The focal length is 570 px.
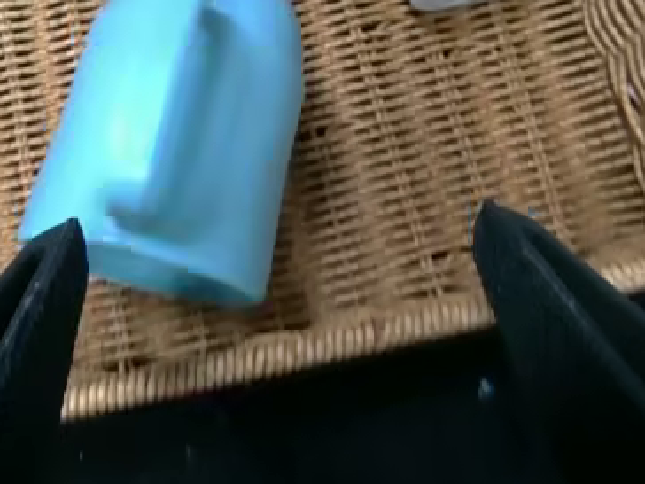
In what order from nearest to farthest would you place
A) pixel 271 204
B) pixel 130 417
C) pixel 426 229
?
pixel 271 204 < pixel 130 417 < pixel 426 229

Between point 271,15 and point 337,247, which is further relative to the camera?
point 337,247

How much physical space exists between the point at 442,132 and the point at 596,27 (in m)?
0.07

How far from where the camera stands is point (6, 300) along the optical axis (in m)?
0.09

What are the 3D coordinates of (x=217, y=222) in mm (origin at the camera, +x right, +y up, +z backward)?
(-28, 5, -147)

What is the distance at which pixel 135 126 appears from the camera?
136 millimetres

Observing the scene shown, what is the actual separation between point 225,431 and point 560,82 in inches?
7.68

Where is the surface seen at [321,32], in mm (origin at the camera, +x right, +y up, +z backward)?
(-1, 87, -242)

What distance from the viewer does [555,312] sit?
9.7 centimetres

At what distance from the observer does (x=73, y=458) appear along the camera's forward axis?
205mm

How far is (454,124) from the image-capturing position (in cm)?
24.3

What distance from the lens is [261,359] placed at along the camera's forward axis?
0.16 metres

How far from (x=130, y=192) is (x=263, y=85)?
52 millimetres

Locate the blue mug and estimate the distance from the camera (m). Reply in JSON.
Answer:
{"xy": [174, 128], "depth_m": 0.138}

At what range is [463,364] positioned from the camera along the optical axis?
0.23m

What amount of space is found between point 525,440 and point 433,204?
0.314 ft

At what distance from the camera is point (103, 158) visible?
0.14 meters

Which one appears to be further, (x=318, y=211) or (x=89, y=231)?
(x=318, y=211)
